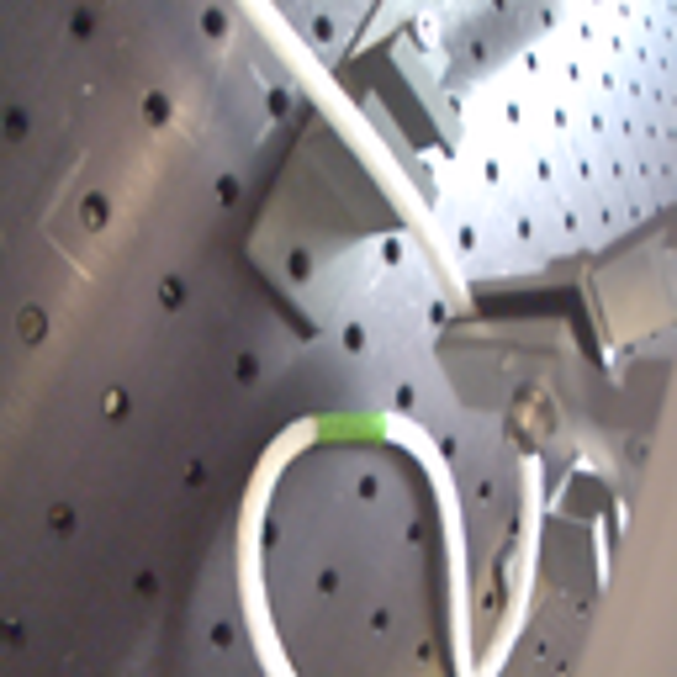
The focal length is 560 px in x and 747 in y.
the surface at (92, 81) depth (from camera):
4.1 in.
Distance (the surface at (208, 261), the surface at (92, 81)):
1.6 in.
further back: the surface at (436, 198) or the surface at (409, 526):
The surface at (409, 526).
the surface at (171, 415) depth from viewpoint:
4.6 in.
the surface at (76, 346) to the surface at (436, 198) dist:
3.2 in.
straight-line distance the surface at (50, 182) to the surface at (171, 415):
1.8 in.
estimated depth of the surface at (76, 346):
4.1 in.
